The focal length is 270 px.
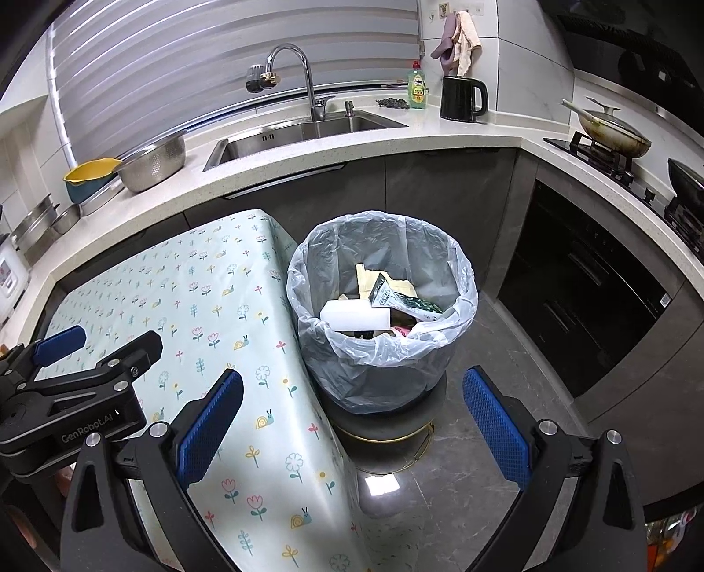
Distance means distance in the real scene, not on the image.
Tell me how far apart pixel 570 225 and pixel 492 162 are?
32.3 centimetres

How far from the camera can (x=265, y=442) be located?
0.210 m

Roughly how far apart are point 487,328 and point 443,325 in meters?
0.995

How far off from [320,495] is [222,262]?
0.358 meters

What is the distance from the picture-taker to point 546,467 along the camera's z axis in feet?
0.160

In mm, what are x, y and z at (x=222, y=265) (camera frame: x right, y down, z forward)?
(-206, -49, 391)

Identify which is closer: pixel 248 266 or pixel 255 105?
pixel 248 266

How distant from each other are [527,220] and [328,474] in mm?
988

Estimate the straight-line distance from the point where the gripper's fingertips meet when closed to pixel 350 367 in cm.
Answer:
17.3

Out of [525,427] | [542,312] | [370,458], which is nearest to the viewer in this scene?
[525,427]

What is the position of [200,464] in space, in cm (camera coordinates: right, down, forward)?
(-5.1, 5.6, 6.7)

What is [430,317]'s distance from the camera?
39.9 centimetres

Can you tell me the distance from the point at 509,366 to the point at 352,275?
88.4cm

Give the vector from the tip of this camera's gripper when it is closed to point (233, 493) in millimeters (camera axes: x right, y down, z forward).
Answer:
(-106, 137, 47)

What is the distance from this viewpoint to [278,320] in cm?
30.7

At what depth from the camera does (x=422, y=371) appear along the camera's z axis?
0.310 meters

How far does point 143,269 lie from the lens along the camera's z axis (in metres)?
0.422

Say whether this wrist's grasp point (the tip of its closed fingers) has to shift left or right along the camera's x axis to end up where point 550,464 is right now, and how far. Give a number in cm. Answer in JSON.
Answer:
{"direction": "right", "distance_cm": 5.3}

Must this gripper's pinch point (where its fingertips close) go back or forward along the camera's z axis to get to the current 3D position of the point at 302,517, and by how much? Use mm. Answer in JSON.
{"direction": "forward", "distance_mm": 34}

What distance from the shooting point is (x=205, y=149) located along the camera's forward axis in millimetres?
779

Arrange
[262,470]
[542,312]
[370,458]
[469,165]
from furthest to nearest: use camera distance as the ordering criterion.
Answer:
1. [542,312]
2. [370,458]
3. [469,165]
4. [262,470]

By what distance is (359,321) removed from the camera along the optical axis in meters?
0.382

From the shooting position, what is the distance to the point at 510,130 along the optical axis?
700 millimetres

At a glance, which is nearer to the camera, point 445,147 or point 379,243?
point 379,243

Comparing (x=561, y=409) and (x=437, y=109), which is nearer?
(x=561, y=409)

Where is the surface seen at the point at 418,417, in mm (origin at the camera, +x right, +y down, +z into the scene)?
(129, 242, 496)

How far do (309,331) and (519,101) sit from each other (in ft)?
3.610
